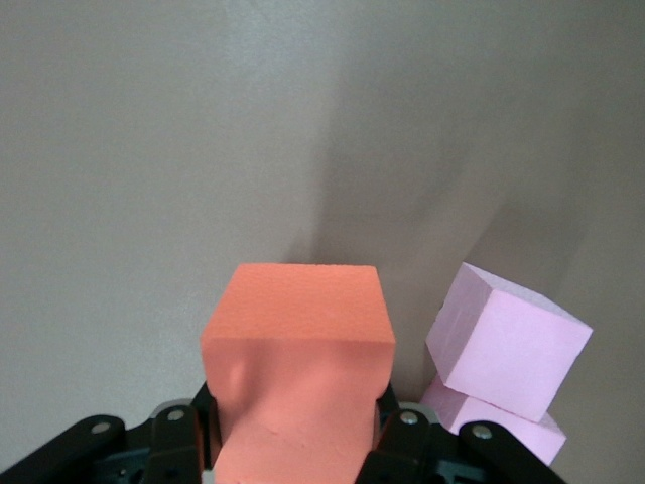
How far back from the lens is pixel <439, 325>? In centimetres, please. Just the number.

25.7

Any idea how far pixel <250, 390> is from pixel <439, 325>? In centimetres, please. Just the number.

16.7

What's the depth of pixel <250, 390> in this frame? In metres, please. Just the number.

0.123

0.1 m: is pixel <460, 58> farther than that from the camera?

yep

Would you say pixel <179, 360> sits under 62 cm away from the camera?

yep

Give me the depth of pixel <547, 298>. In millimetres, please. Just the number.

252

